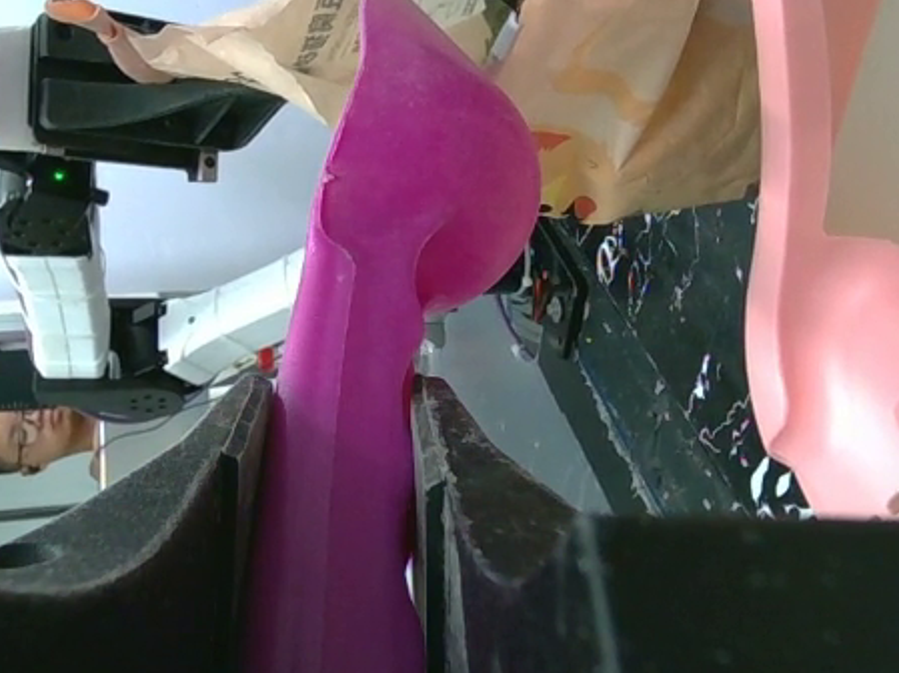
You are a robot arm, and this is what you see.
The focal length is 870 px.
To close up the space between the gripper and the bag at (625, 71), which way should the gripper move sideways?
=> right
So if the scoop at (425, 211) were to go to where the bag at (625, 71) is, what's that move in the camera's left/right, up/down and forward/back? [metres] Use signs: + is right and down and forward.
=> 0.072, -0.058, 0.122
